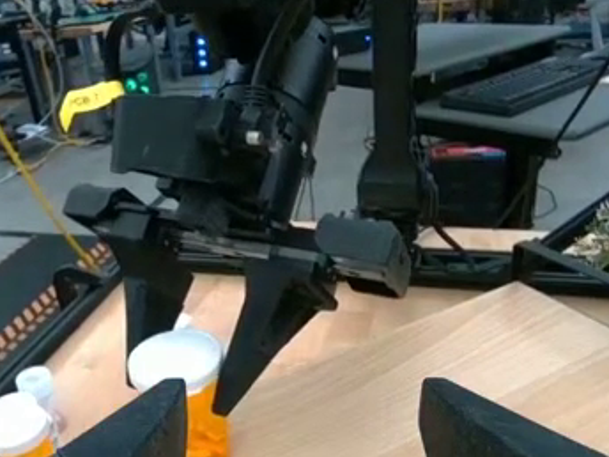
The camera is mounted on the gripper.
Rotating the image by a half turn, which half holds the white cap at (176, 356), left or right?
right
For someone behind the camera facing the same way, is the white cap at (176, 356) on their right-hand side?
no
